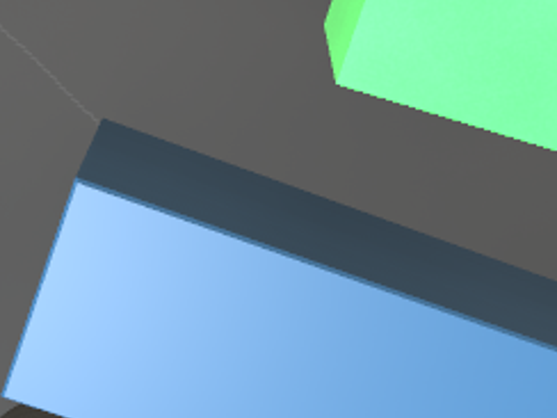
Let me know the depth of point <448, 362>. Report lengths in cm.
22.2 centimetres
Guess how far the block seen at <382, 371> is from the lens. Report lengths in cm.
22.3 centimetres
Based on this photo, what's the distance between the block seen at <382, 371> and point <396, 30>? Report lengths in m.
0.070 metres
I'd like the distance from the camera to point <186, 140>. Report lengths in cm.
24.5 centimetres
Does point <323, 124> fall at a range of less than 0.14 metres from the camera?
No
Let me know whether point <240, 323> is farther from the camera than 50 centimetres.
No
